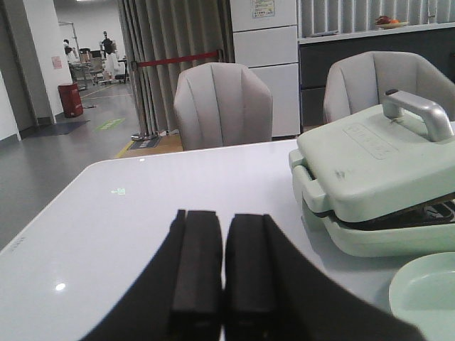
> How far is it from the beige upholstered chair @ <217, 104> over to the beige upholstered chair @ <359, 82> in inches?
Roughly 27.4 in in a straight line.
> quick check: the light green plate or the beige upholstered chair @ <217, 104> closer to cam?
Going with the light green plate.
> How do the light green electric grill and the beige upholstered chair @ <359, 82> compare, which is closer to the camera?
It looks like the light green electric grill is nearer.
